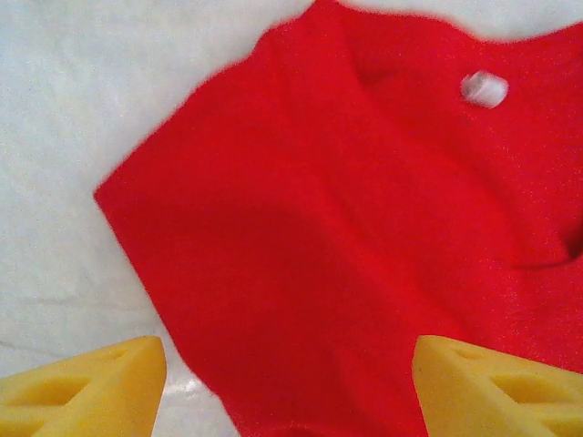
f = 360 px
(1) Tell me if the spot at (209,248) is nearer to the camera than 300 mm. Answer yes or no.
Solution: yes
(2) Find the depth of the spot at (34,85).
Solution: 117 mm
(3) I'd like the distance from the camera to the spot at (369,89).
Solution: 143 mm
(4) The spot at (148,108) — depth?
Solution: 128 mm
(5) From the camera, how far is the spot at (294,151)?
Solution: 136 mm
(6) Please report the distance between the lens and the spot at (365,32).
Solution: 142 mm
